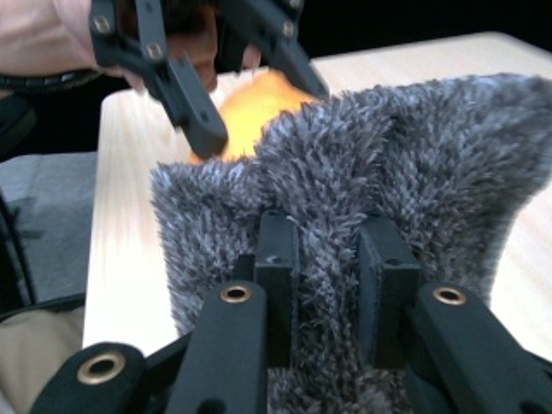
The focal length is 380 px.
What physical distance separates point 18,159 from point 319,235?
191.9cm

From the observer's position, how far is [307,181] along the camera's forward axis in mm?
85

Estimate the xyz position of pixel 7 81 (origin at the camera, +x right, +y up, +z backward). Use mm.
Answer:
(-195, 91, -274)

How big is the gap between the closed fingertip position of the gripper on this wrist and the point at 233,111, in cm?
8.0

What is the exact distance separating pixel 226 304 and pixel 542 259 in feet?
0.891

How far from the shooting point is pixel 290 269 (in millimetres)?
71

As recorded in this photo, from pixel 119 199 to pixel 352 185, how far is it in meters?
0.283

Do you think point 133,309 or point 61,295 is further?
point 61,295

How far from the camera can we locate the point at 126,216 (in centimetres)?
30.9

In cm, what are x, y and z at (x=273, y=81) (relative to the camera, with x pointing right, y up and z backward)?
(-0.1, 5.9, -17.7)

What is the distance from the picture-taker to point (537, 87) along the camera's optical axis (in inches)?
3.44

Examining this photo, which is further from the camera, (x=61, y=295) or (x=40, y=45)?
(x=61, y=295)

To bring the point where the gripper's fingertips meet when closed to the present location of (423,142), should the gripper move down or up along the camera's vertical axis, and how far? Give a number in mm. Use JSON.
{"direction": "up", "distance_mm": 24}

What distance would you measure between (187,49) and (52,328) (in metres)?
0.267

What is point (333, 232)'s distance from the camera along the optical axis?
8.7cm

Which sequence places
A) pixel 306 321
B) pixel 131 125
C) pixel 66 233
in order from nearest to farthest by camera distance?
pixel 306 321
pixel 131 125
pixel 66 233

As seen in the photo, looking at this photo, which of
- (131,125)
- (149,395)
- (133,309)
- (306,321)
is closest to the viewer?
(149,395)

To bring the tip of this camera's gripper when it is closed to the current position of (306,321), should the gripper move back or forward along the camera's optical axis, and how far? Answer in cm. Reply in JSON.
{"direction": "back", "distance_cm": 2.5}

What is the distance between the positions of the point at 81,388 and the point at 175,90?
0.123m

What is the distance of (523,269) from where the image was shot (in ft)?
0.819

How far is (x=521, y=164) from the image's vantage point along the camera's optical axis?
9.1cm

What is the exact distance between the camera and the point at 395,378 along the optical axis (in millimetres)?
93

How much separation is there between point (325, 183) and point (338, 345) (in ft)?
0.125

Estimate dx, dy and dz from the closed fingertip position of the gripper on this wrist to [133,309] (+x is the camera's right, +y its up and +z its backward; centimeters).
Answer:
(-10.2, -5.8, -13.0)

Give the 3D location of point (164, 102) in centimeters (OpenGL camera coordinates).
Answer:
(-4.6, 4.3, -15.7)

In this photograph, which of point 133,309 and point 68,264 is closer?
point 133,309

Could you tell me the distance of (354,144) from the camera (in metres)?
0.085
